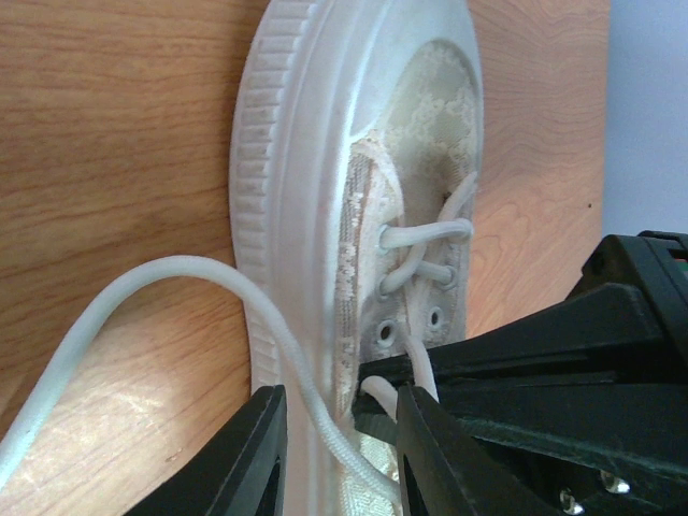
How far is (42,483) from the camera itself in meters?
0.102

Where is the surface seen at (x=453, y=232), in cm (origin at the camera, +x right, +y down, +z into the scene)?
(3.7, -0.9, 13.8)

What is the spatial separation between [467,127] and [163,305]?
11.7cm

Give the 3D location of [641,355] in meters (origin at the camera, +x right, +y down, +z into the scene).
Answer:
(0.076, 0.024, 0.105)

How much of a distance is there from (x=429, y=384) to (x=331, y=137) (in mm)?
67

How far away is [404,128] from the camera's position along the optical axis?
138 mm

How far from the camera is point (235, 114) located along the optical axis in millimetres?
127

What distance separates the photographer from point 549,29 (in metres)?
0.351

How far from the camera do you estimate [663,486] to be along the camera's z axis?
0.086m

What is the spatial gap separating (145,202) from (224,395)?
0.221 ft

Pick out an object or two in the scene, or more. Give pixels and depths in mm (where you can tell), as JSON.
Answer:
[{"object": "loose strand", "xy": [162, 274]}, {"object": "sneaker", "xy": [409, 141], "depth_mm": 145}]

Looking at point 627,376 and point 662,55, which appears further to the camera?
point 662,55

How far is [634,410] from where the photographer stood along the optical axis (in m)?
0.092

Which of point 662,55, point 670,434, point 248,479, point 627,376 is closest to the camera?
point 248,479

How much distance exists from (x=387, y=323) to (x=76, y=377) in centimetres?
8.6

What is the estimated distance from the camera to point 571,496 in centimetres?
11.1

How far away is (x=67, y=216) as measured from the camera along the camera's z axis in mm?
101

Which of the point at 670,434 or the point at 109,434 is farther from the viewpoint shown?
the point at 109,434
